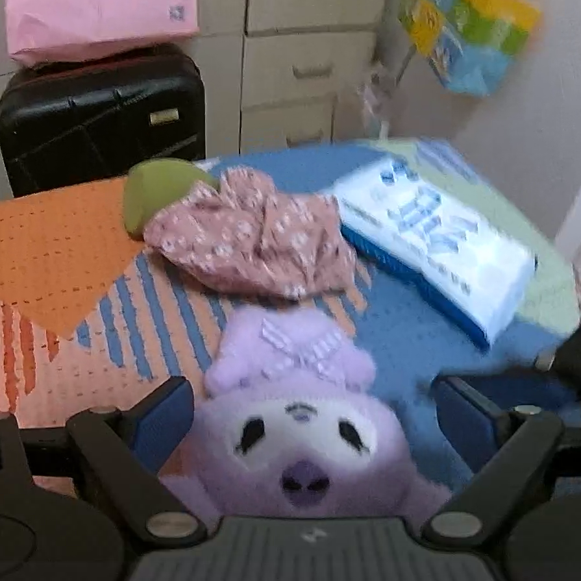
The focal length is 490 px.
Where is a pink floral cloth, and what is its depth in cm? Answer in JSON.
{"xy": [248, 238], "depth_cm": 20.2}
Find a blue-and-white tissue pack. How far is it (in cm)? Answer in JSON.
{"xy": [433, 241], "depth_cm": 25.2}
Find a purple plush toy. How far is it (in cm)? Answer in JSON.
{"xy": [289, 437], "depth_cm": 12.5}
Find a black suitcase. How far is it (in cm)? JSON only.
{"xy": [69, 124], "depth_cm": 66.4}
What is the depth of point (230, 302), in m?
0.23
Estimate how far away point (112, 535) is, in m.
0.05
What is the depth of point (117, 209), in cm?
27.0
